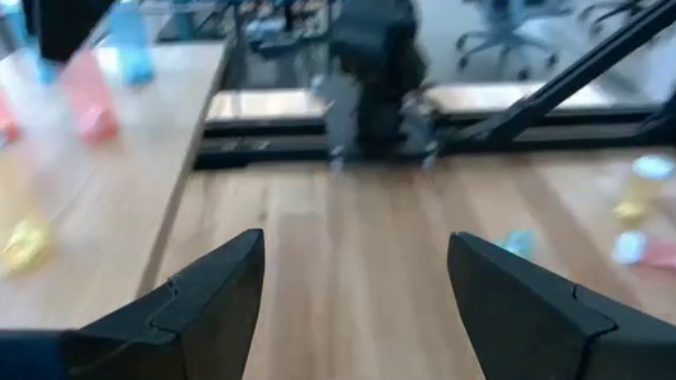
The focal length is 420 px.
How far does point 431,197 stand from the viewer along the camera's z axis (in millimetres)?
429

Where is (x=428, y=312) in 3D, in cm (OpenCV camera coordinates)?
(7.0, 9.5, 32.4)

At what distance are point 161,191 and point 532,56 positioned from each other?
3.01 metres

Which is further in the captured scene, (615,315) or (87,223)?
(87,223)

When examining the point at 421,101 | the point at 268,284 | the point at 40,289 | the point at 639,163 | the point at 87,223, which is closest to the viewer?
the point at 40,289

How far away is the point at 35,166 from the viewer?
0.23 metres

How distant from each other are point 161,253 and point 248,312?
11.9 cm

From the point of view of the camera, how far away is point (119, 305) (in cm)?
16.0

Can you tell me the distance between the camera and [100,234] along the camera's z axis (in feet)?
0.62

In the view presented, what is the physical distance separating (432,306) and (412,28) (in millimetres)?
258

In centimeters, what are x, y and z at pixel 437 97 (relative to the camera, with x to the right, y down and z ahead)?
(14.1, -13.1, 58.9)

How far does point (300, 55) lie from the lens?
95.09 inches

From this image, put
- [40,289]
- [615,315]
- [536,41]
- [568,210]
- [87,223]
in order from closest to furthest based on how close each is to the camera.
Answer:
[615,315] → [40,289] → [87,223] → [568,210] → [536,41]

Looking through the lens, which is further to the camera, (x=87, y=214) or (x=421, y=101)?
(x=421, y=101)

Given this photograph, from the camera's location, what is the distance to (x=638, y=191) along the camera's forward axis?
39.1 centimetres

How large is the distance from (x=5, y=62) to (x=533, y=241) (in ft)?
1.60

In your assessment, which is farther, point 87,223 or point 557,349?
point 87,223

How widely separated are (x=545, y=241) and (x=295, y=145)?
273 mm

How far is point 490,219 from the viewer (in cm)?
40.5

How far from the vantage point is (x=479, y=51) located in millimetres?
2767

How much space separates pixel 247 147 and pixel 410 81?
0.19 metres

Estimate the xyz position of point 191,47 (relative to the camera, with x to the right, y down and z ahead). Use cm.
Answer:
(-13.3, -12.8, 36.7)

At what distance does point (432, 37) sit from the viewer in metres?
2.93
